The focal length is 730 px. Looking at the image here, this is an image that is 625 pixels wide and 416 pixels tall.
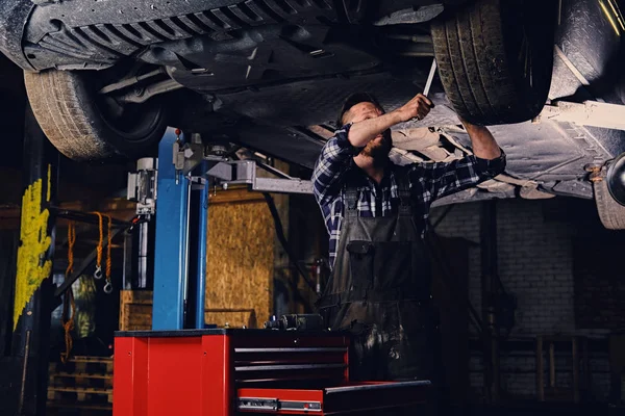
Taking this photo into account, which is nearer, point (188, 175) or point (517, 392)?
point (188, 175)

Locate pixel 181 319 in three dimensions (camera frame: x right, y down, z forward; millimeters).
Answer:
(-776, 665, 4355)

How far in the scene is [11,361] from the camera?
17.8ft

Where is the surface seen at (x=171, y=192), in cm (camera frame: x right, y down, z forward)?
(-86, -9, 450)

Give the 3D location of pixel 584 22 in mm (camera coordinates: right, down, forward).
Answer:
(1021, -697, 2750)

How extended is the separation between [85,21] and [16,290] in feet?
10.5

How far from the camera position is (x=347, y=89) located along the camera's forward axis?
3.51 metres

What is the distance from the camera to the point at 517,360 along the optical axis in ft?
29.3

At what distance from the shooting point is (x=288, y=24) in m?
2.85

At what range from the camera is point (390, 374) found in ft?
8.28

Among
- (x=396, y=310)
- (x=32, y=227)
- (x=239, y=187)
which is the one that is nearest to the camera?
(x=396, y=310)

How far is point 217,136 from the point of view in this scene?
15.0ft

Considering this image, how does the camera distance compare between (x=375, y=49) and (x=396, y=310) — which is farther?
(x=375, y=49)

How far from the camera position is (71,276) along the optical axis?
5660 millimetres

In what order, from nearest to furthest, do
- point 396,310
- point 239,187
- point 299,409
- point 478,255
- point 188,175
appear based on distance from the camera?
point 299,409 < point 396,310 < point 188,175 < point 239,187 < point 478,255

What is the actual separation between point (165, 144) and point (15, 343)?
217 centimetres

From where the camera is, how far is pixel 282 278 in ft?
25.5

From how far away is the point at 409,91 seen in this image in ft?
11.7

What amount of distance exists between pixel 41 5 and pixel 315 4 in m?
1.12

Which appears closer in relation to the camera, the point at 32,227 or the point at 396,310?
the point at 396,310

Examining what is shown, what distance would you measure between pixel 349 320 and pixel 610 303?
6.94 m

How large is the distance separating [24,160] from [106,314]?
452 centimetres

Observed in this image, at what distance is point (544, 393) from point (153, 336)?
729cm
